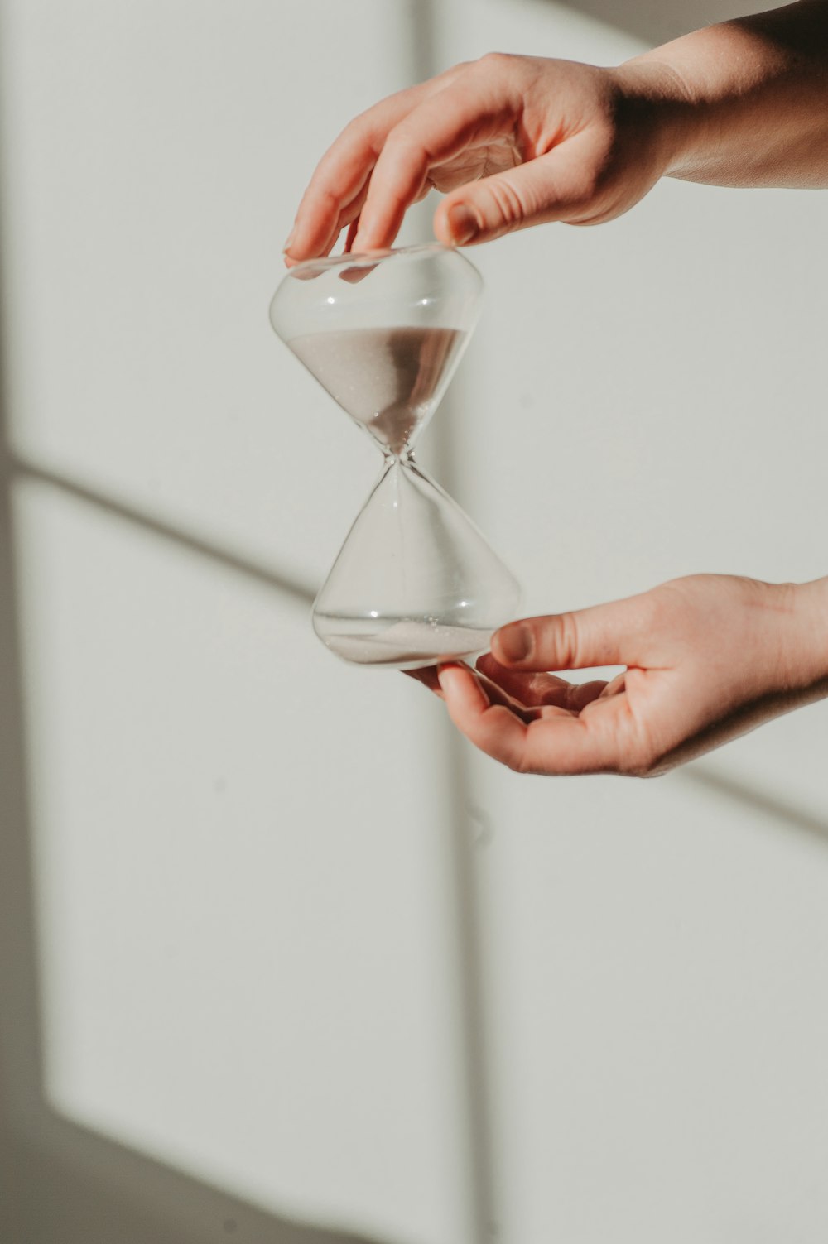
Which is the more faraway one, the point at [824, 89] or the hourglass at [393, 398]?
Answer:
the point at [824, 89]
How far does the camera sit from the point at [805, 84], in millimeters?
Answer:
815 millimeters
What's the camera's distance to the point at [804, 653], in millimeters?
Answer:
744 millimeters
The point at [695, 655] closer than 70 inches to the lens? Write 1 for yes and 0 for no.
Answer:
1
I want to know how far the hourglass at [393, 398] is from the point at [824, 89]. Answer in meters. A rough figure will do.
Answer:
0.28 meters
